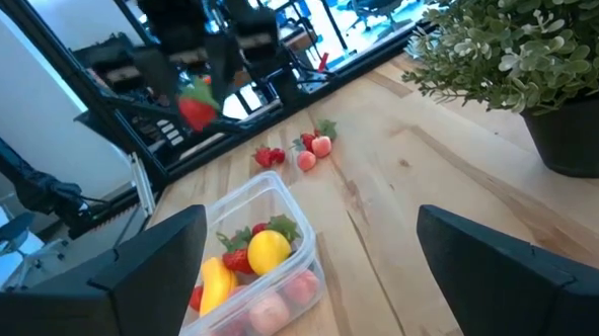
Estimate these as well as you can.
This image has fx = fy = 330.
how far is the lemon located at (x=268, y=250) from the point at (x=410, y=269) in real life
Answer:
0.130 m
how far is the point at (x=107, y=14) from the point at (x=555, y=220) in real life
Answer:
4.238 m
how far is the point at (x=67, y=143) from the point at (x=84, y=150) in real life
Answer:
0.178 m
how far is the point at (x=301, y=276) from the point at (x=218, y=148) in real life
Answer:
0.527 m
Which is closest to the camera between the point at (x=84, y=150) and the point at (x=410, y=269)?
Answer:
The point at (x=410, y=269)
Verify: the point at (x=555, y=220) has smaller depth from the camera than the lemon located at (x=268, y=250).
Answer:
Yes
